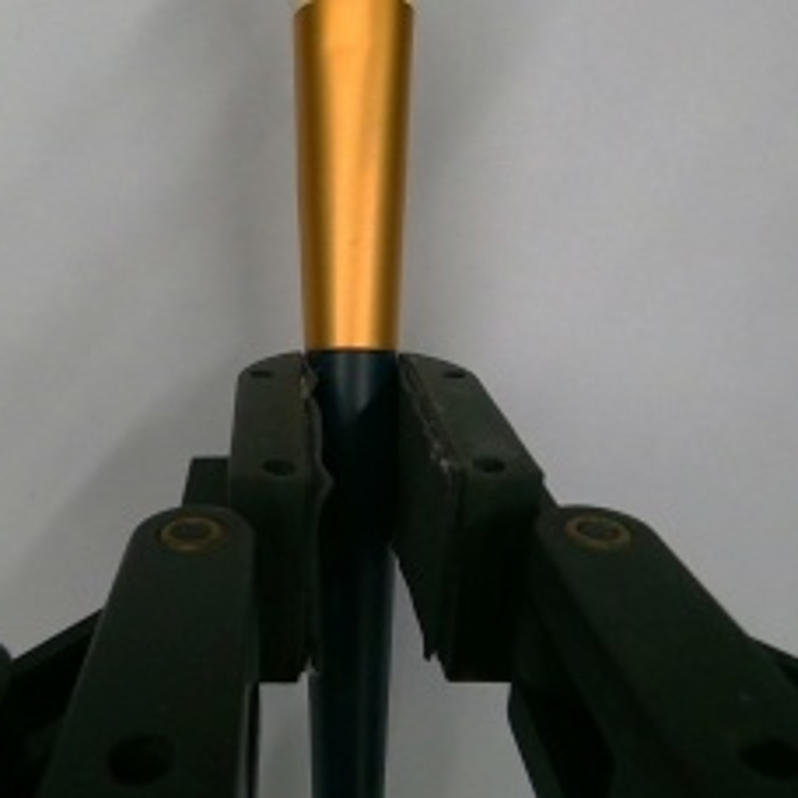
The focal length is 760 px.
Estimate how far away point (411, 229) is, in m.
0.13
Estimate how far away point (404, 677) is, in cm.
12.4
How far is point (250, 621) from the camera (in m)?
0.06
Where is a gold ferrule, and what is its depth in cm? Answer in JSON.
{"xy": [365, 134], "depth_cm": 8.7}
